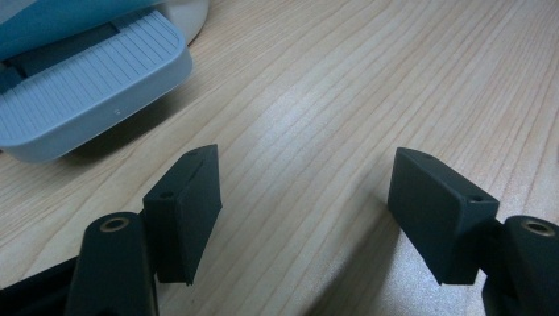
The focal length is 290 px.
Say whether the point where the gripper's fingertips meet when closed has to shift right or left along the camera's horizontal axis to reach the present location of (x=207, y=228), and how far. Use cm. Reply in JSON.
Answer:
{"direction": "left", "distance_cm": 3.1}

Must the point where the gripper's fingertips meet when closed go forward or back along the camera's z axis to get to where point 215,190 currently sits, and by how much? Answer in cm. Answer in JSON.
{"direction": "back", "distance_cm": 2.2}

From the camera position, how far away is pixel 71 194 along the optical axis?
0.105 metres

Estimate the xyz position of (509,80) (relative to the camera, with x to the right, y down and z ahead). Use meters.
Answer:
(0.112, -0.037, 0.137)

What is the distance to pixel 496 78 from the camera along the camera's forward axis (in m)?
0.137

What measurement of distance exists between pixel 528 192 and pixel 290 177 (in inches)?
3.60

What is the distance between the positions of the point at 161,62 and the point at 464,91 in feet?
0.433

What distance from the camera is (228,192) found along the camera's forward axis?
106 millimetres

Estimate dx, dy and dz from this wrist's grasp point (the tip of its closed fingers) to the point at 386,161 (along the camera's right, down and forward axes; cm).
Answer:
(3.3, -0.5, 0.2)

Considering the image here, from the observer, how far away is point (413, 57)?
14.3cm

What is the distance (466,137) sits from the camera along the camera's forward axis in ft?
0.396

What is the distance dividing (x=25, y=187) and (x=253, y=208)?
0.086m

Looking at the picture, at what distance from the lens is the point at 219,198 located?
102 mm

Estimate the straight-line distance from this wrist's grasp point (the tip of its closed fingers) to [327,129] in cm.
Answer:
2.3

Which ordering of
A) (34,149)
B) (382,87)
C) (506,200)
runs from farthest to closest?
(382,87) → (506,200) → (34,149)

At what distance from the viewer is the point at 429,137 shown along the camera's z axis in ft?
0.393

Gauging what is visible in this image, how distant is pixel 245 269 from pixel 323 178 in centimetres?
4.3

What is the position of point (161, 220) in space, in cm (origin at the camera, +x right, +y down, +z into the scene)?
(-2.7, 1.4, 6.5)

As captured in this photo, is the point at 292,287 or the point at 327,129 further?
the point at 327,129

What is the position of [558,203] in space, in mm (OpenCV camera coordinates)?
(106, 17, 107)

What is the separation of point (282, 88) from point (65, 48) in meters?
0.084

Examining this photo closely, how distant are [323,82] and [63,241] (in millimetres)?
120

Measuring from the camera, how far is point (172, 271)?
68mm

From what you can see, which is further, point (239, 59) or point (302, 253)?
point (239, 59)

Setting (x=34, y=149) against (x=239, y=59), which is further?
(x=239, y=59)

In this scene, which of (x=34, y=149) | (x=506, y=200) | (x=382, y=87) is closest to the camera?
(x=34, y=149)

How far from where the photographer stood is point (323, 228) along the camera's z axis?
3.97 inches
